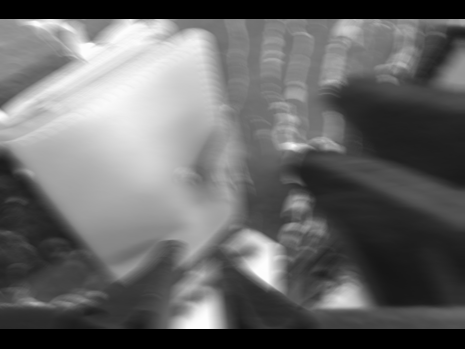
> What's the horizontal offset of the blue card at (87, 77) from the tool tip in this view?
3.7 centimeters left
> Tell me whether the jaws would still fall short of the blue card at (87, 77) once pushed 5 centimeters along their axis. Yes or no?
no
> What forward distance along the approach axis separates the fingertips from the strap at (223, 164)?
2.7 centimeters
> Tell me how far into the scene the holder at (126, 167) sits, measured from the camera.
12.4 centimeters
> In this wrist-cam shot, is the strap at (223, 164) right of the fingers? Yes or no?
yes
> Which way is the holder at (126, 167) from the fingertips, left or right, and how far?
2.5 centimeters left
